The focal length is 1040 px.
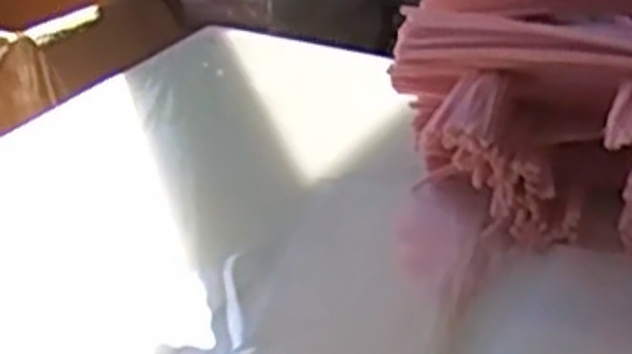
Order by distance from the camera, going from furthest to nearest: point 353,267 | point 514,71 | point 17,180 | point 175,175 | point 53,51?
point 53,51 → point 175,175 → point 17,180 → point 514,71 → point 353,267

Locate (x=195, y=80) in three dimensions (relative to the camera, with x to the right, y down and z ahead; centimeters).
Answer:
(-14.5, -11.6, 124.8)

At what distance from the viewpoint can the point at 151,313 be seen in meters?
1.211

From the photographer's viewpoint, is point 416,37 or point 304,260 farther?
point 416,37

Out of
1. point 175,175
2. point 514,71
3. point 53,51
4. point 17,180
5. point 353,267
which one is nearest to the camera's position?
point 353,267

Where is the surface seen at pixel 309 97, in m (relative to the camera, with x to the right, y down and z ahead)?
(-0.009, -0.114, 1.481)

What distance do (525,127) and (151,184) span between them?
47.3cm

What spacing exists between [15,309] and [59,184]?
13.8 cm

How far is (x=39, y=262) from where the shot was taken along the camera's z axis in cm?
108.0

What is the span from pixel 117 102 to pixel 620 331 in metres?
0.615

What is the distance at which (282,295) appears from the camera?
738 millimetres

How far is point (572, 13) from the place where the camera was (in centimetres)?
94.6

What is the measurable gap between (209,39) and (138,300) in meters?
0.325

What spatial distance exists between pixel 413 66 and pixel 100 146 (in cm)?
37.7

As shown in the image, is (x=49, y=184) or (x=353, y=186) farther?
(x=49, y=184)

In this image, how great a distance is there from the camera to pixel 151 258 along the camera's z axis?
3.912 feet

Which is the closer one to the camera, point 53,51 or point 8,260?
point 8,260

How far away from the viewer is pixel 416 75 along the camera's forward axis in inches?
34.98

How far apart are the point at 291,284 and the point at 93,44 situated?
2.676ft

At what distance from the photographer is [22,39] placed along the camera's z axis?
1351 millimetres

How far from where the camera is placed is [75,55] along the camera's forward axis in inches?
56.44

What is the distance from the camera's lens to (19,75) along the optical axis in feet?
4.449

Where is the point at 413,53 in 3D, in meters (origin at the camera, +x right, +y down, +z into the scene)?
(0.083, -0.106, 0.887)
